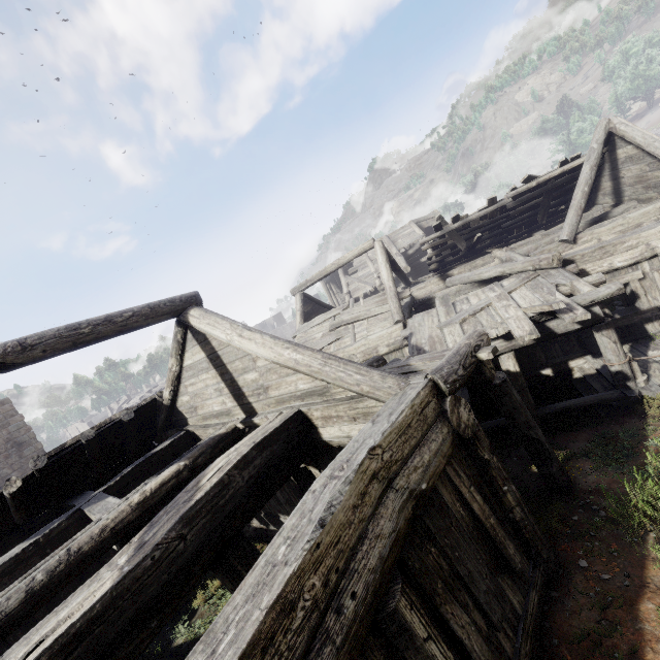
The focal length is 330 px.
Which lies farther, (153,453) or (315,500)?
(153,453)

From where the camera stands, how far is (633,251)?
927 cm

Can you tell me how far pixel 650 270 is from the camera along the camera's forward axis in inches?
368

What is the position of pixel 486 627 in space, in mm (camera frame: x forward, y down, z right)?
(3391, 3057, 1605)

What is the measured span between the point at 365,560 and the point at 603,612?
370 centimetres

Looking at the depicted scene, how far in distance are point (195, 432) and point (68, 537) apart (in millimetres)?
2861

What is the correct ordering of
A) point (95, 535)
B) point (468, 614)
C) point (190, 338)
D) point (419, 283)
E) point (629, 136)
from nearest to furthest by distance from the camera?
point (468, 614) < point (95, 535) < point (190, 338) < point (629, 136) < point (419, 283)

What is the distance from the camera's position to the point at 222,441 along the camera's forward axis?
21.3 ft

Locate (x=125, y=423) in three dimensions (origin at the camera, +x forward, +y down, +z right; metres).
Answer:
(7.92, 2.24, -4.91)

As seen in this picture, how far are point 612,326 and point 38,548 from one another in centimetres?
1283

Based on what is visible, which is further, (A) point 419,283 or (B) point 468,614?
(A) point 419,283

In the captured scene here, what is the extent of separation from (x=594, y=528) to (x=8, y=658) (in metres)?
7.36

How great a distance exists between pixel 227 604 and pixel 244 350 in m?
3.97

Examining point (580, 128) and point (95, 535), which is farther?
point (580, 128)

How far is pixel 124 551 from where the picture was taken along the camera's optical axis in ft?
12.3

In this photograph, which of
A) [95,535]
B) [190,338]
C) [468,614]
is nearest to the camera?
[468,614]

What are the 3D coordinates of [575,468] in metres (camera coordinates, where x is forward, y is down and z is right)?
(6.75, 2.84, 5.03)

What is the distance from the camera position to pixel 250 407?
21.6 feet

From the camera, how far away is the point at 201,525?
391 cm

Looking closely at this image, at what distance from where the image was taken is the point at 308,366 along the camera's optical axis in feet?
16.2

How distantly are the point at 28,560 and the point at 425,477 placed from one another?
7.09m

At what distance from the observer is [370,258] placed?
2720cm

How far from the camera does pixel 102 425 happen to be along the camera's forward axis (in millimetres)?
7570
